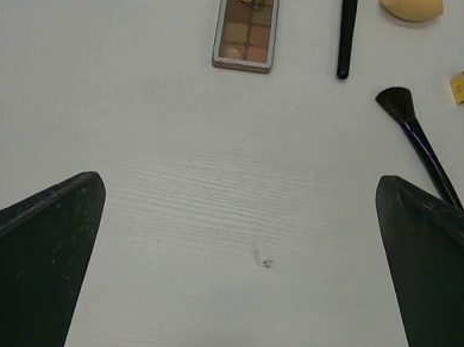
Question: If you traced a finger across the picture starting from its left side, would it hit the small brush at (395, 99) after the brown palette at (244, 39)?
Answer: yes

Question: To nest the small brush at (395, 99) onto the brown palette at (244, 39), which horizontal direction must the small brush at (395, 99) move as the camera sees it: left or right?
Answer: left

